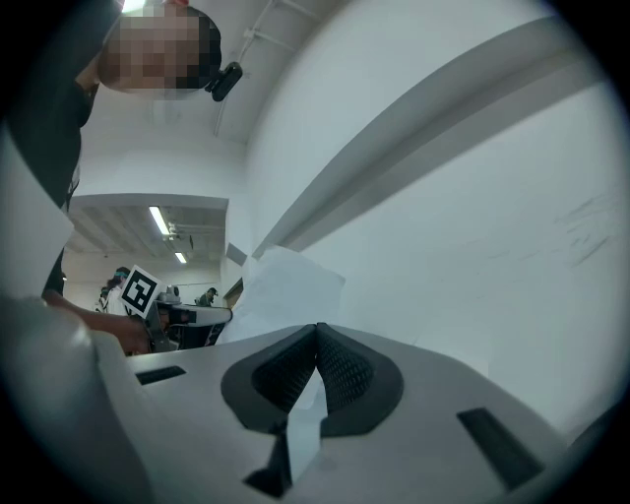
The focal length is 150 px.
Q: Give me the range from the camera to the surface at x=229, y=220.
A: 48.6 in
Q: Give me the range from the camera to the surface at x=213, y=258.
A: 188.2 in
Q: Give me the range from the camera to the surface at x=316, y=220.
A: 30.7 in
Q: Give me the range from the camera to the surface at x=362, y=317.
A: 21.7 in
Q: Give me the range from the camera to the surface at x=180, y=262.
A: 167.7 in
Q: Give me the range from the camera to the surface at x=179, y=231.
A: 104.3 in
